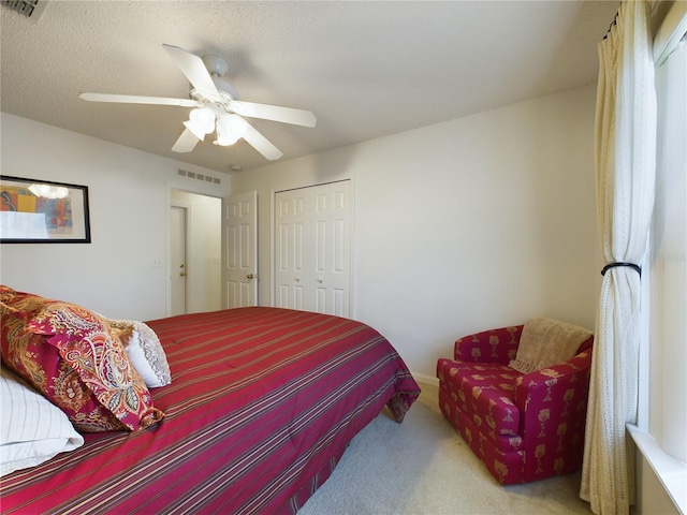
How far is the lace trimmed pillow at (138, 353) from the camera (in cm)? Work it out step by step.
Opposite edges: (127, 320), (165, 386)
Actual size ≈ 28.5 cm
Apparent size = √((165 - 127)² + (386 - 320)²) = 76 px
Focal length ≈ 280 px
Depth = focal length · actual size / apparent size = 280 · 28.5 / 76 = 105.0 cm
